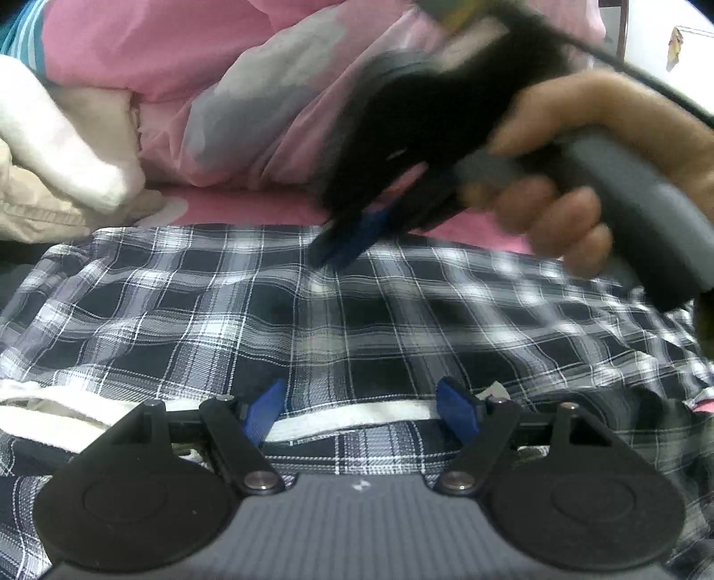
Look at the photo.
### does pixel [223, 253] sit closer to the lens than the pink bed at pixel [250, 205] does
Yes

